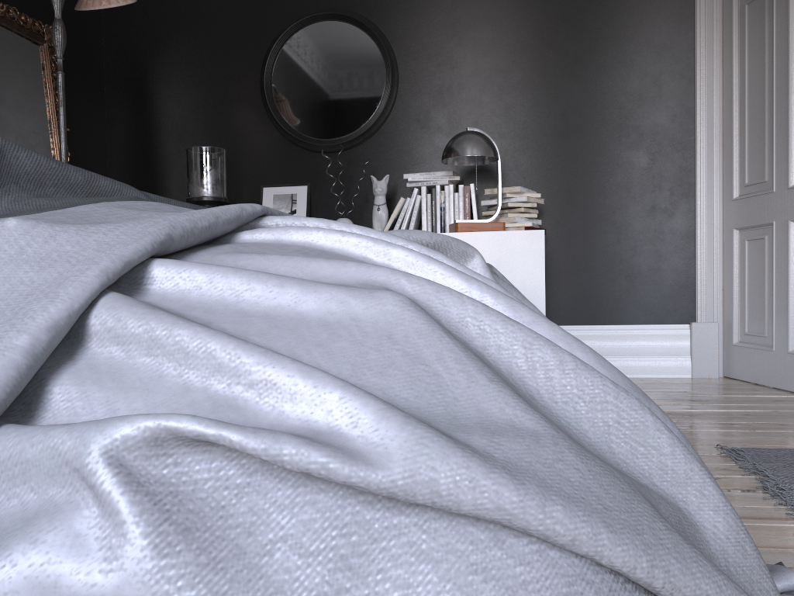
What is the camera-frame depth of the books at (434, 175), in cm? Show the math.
Opposite edges: (403, 177), (458, 175)
Actual size across the view ~ 34.1 cm
Size in pixels = sqrt((458 - 403)**2 + (177 - 175)**2) = 55 px
Focal length ~ 690 px
Depth = focal length * actual size / size in pixels = 690 * 34.1 / 55 = 427.8 cm
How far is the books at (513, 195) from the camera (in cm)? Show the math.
Opposite edges: (485, 194), (541, 194)
Actual size across the view ~ 33.9 cm
Size in pixels = 541 - 485 = 56 px
Depth = focal length * actual size / size in pixels = 690 * 33.9 / 56 = 417.7 cm
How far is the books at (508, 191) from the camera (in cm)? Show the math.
Opposite edges: (484, 190), (536, 191)
Actual size across the view ~ 31.0 cm
Size in pixels = sqrt((536 - 484)**2 + (191 - 190)**2) = 52 px
Depth = focal length * actual size / size in pixels = 690 * 31.0 / 52 = 411.3 cm
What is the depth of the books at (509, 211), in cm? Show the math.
Opposite edges: (481, 212), (538, 210)
Actual size across the view ~ 34.0 cm
Size in pixels = sqrt((538 - 481)**2 + (212 - 210)**2) = 57 px
Depth = focal length * actual size / size in pixels = 690 * 34.0 / 57 = 411.6 cm
